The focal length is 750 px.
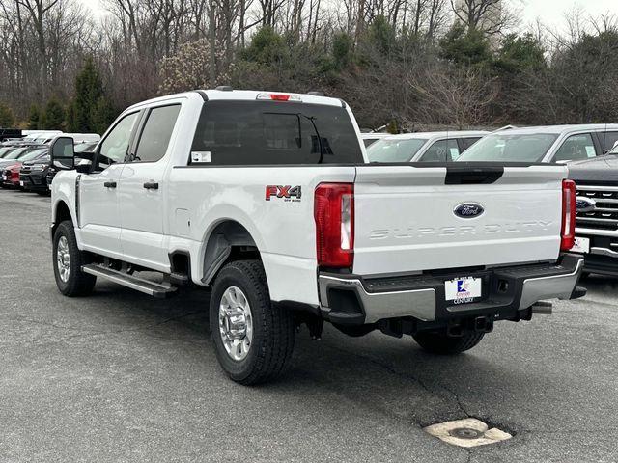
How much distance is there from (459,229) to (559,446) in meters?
1.34

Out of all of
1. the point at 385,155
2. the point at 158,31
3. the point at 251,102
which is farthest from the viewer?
the point at 158,31

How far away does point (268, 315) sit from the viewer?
15.7 ft

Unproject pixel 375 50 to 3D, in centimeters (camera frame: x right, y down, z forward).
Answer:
(326, -891, 3712)

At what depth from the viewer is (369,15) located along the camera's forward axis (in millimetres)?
48719

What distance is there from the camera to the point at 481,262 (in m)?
4.65

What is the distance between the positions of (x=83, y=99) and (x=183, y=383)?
43241 millimetres

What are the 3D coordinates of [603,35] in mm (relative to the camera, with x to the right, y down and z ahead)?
(11069, -7373, 28297)

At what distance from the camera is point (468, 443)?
4145 millimetres

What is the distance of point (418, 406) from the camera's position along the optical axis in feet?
15.5

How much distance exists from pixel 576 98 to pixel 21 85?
50.2 meters

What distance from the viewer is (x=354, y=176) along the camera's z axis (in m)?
4.12

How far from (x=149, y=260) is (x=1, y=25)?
62225 mm

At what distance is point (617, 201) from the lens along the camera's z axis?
7.86 meters

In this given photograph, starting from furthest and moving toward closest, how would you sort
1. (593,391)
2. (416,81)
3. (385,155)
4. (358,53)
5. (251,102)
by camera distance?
(358,53), (416,81), (385,155), (251,102), (593,391)

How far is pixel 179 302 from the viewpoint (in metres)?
7.80

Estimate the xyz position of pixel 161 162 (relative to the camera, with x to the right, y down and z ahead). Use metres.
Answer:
(-1.18, -0.56, 6.06)

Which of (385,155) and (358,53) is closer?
(385,155)

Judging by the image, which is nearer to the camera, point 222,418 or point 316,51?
point 222,418

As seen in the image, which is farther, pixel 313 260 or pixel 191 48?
pixel 191 48

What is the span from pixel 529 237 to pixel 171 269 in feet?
8.99

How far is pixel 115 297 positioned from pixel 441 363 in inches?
152

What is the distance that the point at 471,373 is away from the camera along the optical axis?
5.44m
